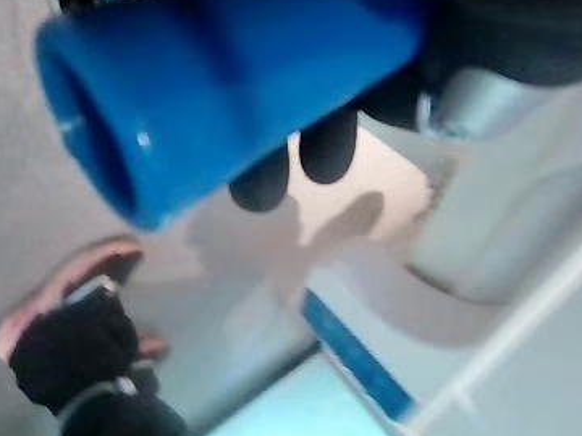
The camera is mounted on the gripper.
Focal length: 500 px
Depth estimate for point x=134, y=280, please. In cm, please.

about 83.0 cm

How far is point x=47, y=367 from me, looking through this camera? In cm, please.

about 65.8 cm

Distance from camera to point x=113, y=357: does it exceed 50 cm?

yes

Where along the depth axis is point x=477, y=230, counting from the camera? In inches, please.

about 12.0 in

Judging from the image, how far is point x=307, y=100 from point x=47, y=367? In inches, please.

about 27.5 in

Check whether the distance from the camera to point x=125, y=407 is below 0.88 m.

yes

